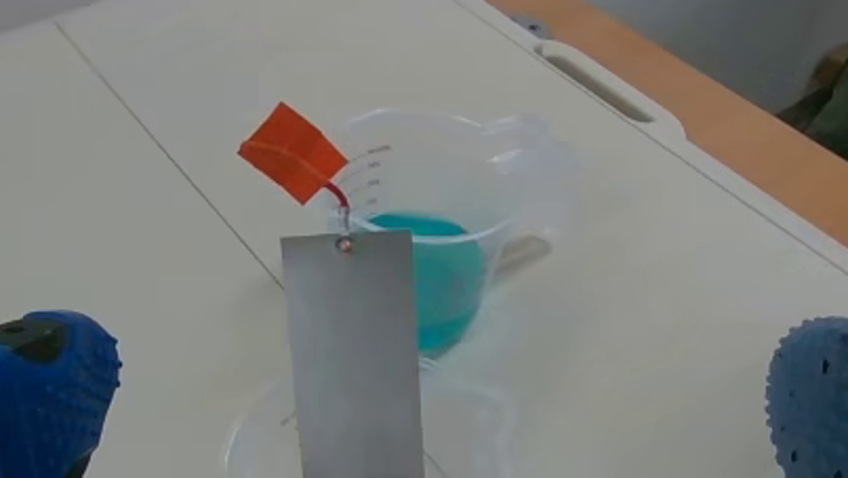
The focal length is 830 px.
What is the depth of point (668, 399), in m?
0.384
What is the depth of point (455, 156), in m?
0.406
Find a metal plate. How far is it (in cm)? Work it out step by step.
Position in the image: (348, 300)
Edges: (297, 420), (418, 412)
Apparent size = sqrt((418 - 297)^2 + (420 - 412)^2) = 121 px
Physical size ≈ 4.2 cm
Depth = focal length * physical size / apparent size = 830 * 4.2 / 121 = 28.8 cm
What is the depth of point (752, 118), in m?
0.848
